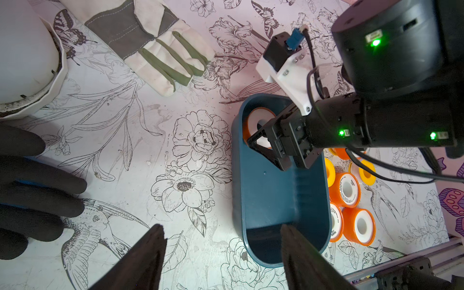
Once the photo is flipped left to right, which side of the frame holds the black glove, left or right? right
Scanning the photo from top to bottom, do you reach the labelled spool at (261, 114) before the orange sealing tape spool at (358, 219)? yes
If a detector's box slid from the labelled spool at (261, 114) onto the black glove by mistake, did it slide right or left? left
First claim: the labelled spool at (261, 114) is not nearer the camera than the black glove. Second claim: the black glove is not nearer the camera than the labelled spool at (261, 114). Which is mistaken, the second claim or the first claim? the second claim
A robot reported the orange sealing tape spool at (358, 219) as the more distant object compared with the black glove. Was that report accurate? yes
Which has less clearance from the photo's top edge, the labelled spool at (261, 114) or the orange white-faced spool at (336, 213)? the labelled spool
